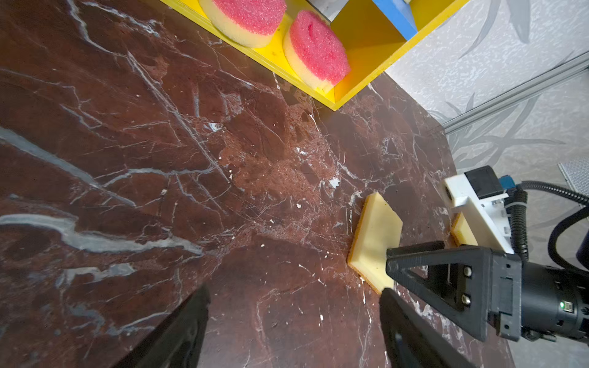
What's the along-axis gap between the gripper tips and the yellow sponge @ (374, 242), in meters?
0.152 m
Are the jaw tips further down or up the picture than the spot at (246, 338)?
Up
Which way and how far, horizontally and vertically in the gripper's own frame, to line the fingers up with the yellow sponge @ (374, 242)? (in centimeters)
Right 11.2 cm / down 10.3 cm
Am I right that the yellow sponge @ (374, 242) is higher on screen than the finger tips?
Yes
